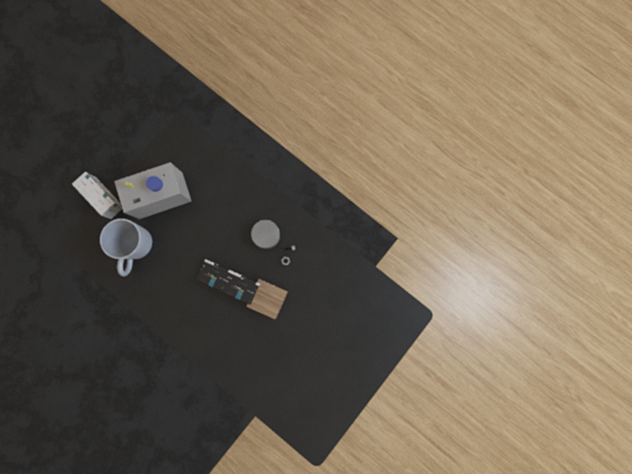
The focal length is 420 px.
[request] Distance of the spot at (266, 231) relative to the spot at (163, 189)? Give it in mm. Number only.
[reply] 215
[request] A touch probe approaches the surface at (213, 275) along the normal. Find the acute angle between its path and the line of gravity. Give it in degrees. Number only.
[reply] 12
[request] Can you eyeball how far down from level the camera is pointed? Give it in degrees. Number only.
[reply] 83
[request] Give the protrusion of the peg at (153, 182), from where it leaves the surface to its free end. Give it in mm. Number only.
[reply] 15
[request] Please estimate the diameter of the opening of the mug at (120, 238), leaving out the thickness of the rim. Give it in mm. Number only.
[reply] 73
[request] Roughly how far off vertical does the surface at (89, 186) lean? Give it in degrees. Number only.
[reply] 90
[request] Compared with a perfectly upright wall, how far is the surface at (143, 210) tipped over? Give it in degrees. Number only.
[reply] 1
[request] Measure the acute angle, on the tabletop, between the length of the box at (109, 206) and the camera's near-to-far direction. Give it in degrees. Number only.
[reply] 45
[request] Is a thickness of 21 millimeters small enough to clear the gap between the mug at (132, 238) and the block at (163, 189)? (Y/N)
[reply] N.
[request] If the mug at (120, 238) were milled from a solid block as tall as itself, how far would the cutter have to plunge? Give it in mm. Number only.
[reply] 66
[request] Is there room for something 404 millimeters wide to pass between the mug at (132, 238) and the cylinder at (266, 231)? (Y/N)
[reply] N.
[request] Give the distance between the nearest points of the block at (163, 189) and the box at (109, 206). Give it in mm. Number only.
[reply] 23
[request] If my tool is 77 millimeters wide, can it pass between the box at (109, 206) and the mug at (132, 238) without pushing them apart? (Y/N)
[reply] N.
